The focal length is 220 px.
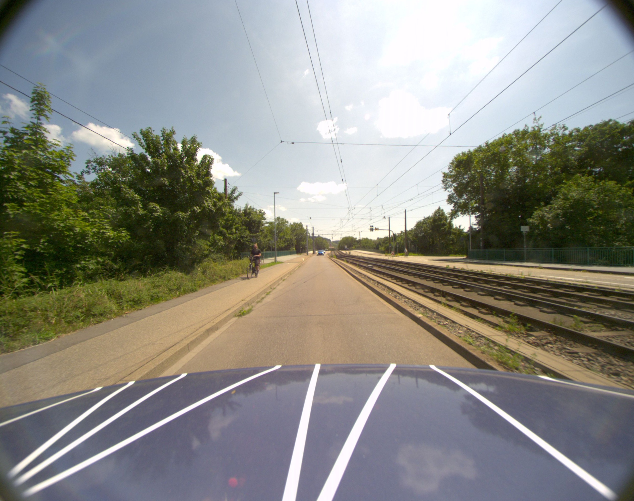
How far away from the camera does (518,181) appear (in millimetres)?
26660

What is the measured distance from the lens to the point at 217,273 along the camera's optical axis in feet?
32.2

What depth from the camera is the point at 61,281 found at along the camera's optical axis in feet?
18.9

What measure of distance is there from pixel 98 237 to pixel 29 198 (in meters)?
1.39

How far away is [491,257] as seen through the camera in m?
26.5

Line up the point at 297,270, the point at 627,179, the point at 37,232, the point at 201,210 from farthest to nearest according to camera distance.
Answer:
1. the point at 627,179
2. the point at 297,270
3. the point at 201,210
4. the point at 37,232

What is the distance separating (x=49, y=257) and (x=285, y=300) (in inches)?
225

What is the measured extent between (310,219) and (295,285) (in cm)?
3447

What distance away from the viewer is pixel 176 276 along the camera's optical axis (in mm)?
7703

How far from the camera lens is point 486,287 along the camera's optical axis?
8.91 m

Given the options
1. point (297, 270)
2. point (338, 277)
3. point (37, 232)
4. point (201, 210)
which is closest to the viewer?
point (37, 232)

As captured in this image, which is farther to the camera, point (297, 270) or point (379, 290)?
point (297, 270)

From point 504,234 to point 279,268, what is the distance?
89.6ft

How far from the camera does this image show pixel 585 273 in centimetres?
1277

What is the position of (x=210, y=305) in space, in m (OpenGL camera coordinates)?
(-3.07, -1.51, -6.36)

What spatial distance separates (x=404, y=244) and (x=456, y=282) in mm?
55168

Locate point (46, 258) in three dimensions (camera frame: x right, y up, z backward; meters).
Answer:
(-5.64, -0.12, -4.62)

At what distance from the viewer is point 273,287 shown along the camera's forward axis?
1006 cm

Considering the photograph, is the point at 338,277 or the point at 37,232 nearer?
the point at 37,232

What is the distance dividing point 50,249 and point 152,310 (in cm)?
242

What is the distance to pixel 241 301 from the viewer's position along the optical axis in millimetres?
6917

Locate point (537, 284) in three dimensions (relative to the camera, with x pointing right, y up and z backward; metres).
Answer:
(8.61, -1.24, -8.75)

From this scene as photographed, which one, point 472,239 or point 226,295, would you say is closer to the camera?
point 226,295
